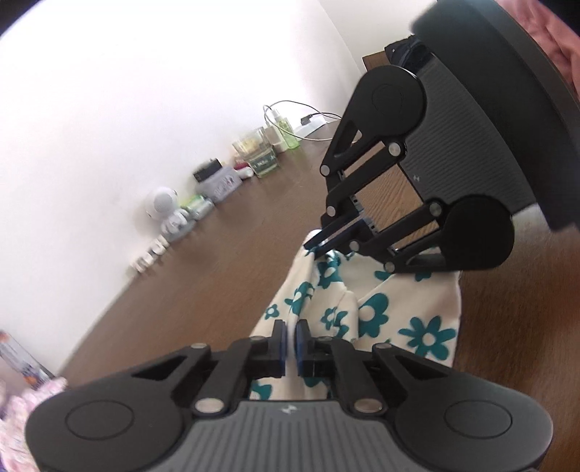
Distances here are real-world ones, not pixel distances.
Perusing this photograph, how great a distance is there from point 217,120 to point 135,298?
0.558m

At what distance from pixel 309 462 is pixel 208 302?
29.2cm

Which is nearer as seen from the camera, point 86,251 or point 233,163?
point 86,251

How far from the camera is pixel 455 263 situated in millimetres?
107

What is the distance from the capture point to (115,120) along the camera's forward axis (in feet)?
1.669

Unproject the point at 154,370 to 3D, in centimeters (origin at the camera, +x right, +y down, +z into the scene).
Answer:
(-4.2, 3.3, 7.1)

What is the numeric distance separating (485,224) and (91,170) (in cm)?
72.0

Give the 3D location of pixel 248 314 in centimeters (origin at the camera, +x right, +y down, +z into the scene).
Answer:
(-4.0, 5.0, 25.9)

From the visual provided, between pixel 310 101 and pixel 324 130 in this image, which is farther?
pixel 310 101

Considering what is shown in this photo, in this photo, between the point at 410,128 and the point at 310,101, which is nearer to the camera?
the point at 410,128

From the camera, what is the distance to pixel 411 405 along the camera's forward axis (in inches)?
2.10

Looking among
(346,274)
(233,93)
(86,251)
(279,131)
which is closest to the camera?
(346,274)

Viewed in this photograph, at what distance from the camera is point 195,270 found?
0.409 metres

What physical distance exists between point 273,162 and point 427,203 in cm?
57.4

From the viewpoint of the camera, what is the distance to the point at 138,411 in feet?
0.159

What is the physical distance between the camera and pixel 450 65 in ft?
0.219

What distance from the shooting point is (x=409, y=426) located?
0.151 ft

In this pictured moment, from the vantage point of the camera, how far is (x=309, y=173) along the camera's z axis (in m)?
0.485

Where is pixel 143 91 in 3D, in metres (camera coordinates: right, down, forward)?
(-0.396, -0.464, 0.543)

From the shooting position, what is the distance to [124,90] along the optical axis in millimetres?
505

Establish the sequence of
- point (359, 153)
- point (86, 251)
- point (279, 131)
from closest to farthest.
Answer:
point (359, 153) → point (86, 251) → point (279, 131)

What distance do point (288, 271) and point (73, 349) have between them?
59.9cm

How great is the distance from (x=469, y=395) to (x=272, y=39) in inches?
46.68
